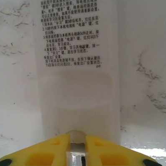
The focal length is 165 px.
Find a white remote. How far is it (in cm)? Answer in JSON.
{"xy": [72, 86], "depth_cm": 9.1}
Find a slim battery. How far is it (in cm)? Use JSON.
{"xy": [77, 147], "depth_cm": 9.6}
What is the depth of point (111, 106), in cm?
9.0
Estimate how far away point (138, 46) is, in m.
0.10
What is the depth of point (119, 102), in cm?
10.4
